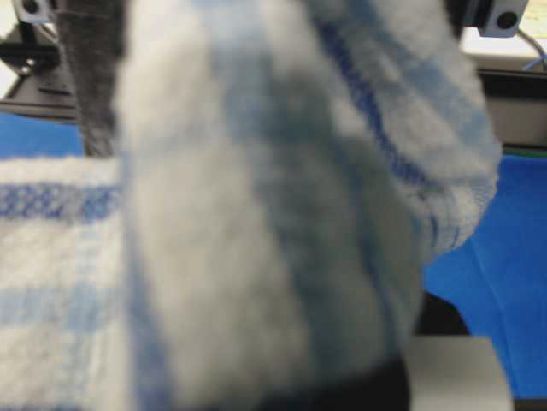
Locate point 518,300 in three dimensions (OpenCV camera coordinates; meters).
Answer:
(0.207, 0.072, 0.464)

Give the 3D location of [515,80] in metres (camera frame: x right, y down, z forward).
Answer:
(0.322, -0.175, 0.726)

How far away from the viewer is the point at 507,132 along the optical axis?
0.656 metres

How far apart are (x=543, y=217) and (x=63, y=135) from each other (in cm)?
49.9

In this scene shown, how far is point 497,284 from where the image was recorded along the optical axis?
1.558 feet

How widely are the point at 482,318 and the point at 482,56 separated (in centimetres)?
52.9

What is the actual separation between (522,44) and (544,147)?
0.348 m

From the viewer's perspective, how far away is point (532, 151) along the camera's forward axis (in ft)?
1.980

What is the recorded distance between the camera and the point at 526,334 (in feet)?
1.441

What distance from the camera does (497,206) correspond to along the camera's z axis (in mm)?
547

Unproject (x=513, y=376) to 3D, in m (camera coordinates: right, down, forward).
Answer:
(0.180, 0.120, 0.411)

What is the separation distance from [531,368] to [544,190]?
0.733 feet

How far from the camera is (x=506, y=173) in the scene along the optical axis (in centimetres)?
58.3

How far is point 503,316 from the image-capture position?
0.451m

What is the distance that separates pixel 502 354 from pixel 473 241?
120 millimetres

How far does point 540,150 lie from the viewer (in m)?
0.605

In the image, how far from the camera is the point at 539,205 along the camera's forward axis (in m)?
0.551

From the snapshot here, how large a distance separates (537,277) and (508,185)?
0.403ft

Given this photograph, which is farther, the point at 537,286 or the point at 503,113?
the point at 503,113
